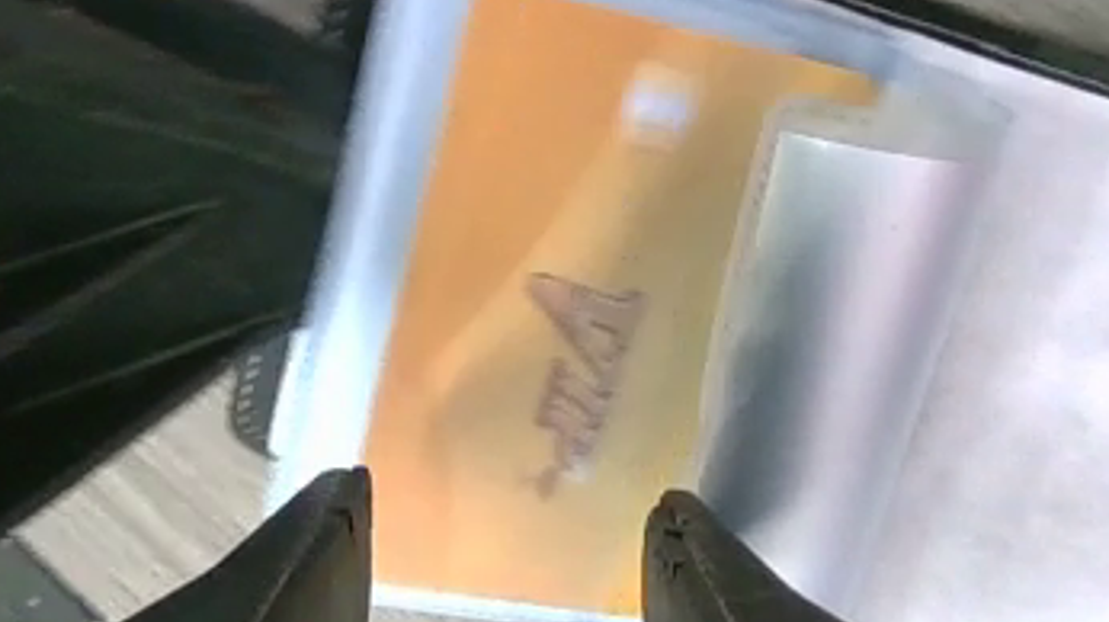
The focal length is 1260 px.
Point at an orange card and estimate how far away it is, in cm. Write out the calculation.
Pixel: (559, 299)
Edge pixels: (533, 603), (678, 31)
Apparent size = sqrt((678 - 533)^2 + (603 - 31)^2) = 590 px
Physical size: about 7.0 cm
Depth = focal length * physical size / apparent size = 1260 * 7.0 / 590 = 14.9 cm
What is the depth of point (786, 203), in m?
0.132
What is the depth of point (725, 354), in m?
0.140
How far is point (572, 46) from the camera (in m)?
0.139
